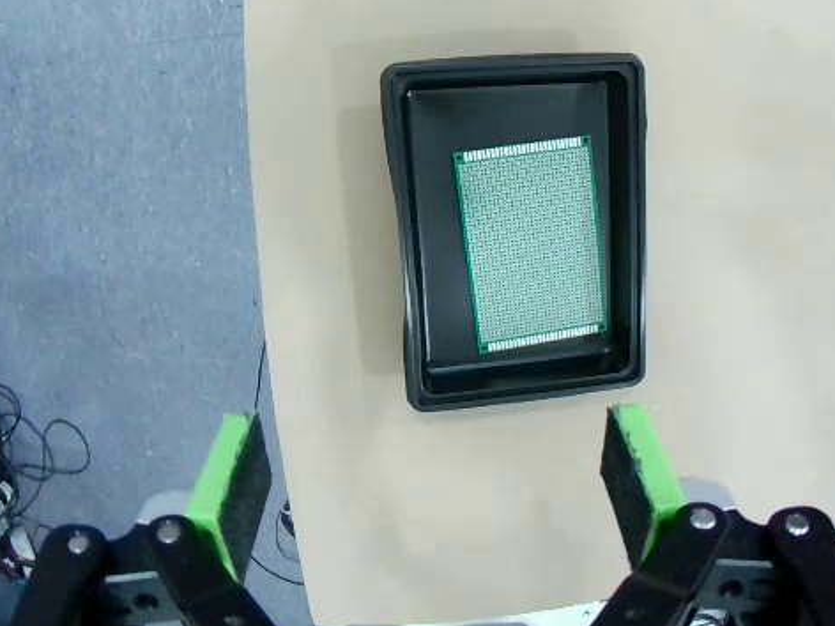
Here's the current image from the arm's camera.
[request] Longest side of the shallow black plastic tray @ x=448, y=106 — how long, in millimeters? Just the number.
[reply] 188
